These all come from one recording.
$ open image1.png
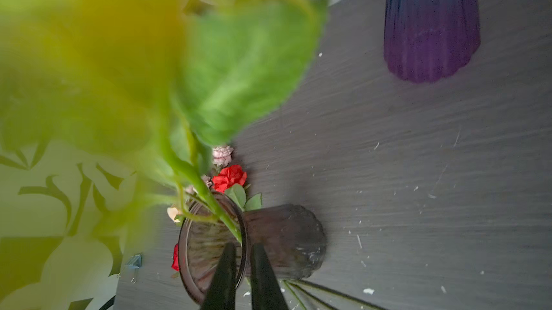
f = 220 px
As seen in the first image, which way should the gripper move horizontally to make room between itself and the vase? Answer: Left
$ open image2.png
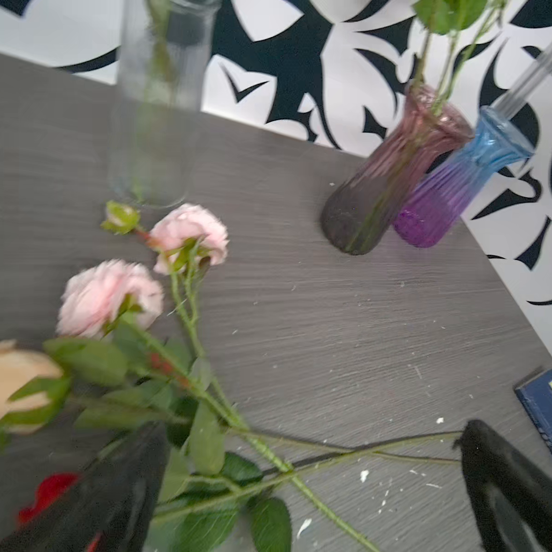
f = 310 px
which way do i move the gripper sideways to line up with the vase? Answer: Right
